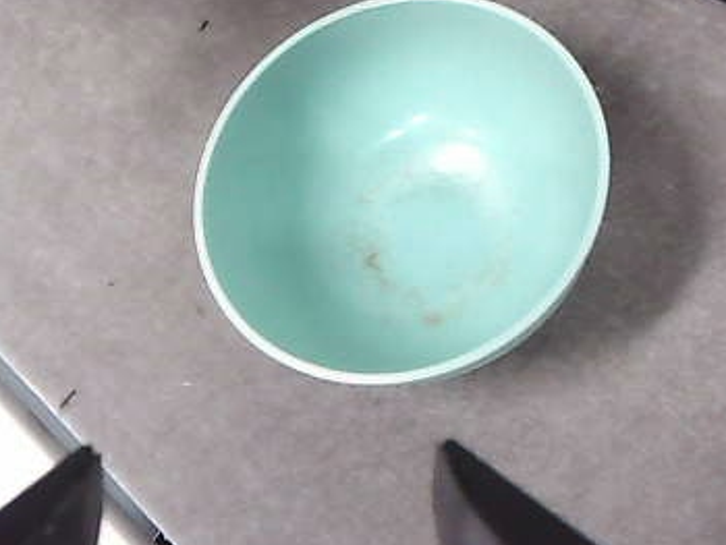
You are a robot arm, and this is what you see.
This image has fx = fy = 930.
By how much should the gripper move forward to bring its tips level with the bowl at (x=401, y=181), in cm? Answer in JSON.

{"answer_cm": 20.3}

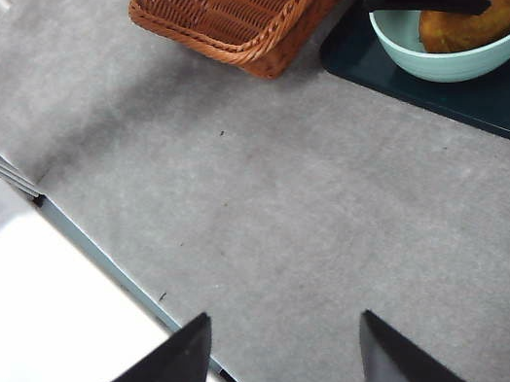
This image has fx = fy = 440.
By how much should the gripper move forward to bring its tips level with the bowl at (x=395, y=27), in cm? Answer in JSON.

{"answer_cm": 27.5}

